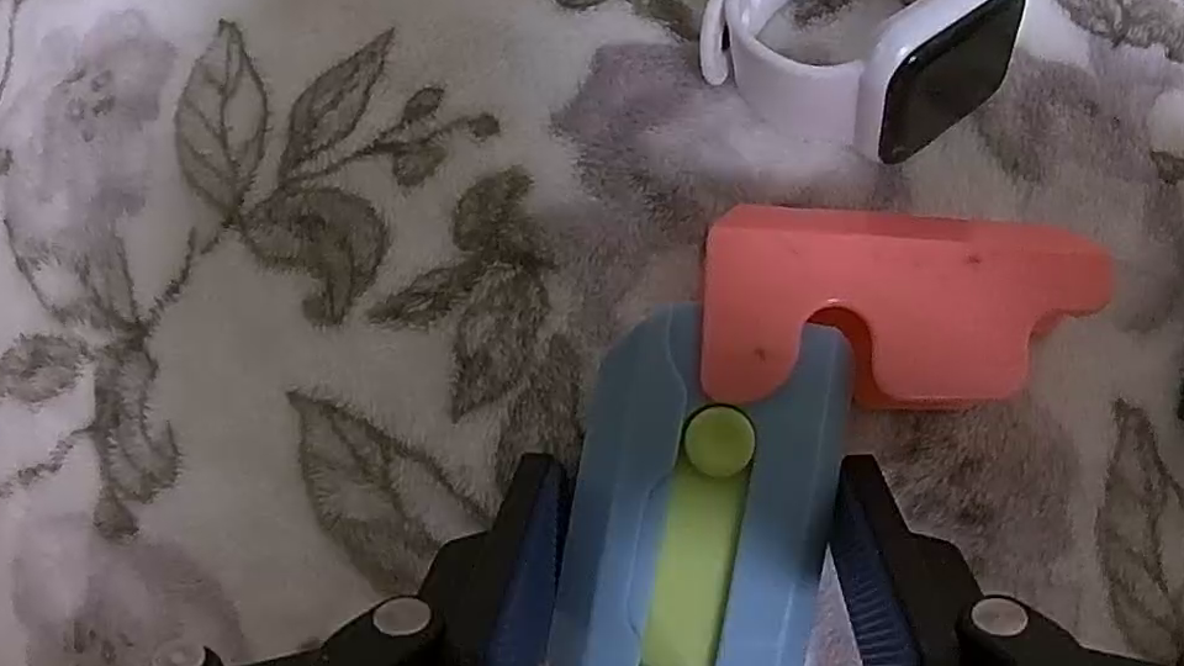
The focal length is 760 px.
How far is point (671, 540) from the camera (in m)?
0.106
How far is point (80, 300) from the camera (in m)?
0.128
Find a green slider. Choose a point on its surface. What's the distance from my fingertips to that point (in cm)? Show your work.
Where the fingertips would meet: pixel (689, 479), depth ≈ 13.1 cm
Green slider: pixel (718, 439), depth ≈ 10.7 cm
Ahead = object depth - fingertip depth = 10.7 - 13.1 = -2.4 cm
Right of the fingertips ≈ 0.4 cm
Down from the fingertips ≈ -1.2 cm
Distance = √(ahead² + right² + down²) = √((-2.4)² + 0.4² + (-1.2)²) = 2.7 cm
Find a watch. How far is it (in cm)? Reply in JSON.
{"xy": [937, 61], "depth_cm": 11.5}
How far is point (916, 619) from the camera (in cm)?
7.8
